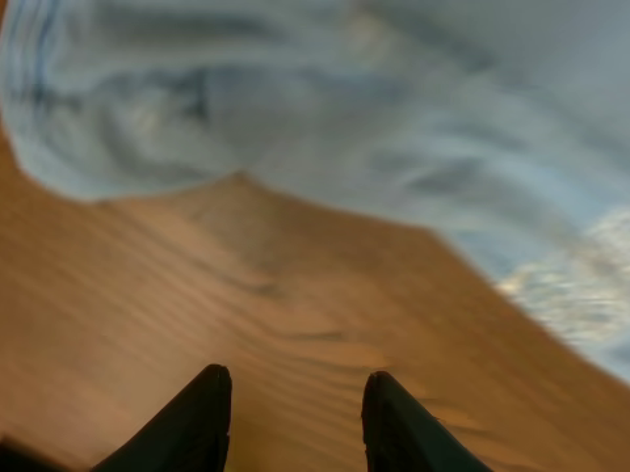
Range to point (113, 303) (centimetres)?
19.4 cm
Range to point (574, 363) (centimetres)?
19.2 cm
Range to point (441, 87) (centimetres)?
14.3 cm
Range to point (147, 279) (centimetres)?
18.7 cm
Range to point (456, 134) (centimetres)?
15.0 cm
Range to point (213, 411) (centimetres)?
7.8 cm
